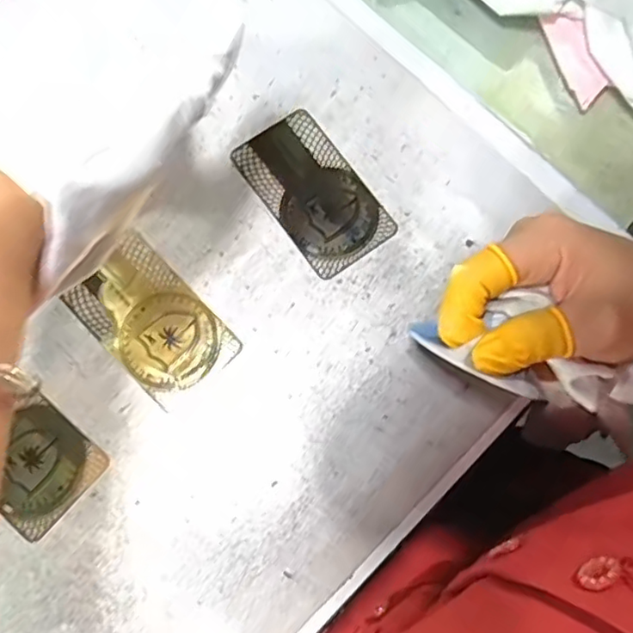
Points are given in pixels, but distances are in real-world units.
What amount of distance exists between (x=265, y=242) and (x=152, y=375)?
86mm

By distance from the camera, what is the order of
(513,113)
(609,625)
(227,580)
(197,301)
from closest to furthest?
(609,625), (227,580), (197,301), (513,113)

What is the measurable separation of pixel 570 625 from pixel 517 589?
0.075ft

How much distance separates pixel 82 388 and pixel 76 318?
3.4 cm

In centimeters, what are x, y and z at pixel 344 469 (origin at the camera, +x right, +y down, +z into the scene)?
(1.3, 7.1, 28.4)

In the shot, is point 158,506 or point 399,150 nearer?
point 158,506

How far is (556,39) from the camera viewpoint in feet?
1.129

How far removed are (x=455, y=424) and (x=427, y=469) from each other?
2.5cm

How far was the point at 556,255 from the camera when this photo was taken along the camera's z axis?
24.1 centimetres

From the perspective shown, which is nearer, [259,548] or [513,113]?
[259,548]

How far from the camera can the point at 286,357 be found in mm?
297

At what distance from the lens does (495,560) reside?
205 mm

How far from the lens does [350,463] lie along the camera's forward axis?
0.285 m

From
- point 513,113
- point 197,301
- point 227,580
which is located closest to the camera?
point 227,580

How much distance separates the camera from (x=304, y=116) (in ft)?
1.078

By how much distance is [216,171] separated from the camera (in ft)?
1.053

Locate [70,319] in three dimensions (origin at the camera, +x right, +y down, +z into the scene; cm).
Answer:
(-12.0, 0.1, 29.9)

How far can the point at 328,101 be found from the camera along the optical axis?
331mm

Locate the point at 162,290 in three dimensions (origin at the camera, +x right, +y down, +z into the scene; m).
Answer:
(-0.076, -0.013, 0.303)

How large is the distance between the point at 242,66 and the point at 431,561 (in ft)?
0.972

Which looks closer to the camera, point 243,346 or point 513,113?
point 243,346

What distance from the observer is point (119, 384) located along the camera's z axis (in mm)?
293

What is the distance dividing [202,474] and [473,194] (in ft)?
0.643
